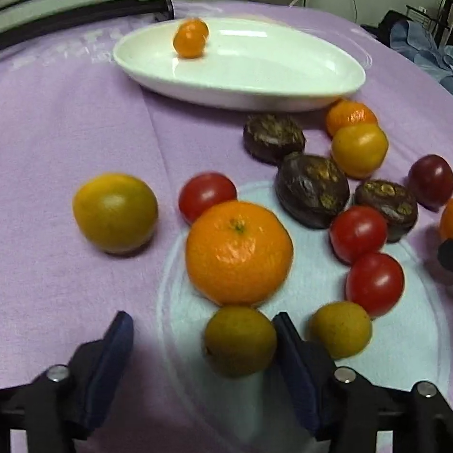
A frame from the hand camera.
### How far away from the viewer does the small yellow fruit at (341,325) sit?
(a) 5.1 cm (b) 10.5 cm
b

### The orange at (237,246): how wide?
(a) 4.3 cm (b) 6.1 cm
a

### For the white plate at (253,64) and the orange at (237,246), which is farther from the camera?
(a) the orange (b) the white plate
b

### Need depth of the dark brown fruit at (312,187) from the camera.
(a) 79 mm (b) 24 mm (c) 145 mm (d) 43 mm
c

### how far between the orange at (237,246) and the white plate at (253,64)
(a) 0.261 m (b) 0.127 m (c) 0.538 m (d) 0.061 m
a

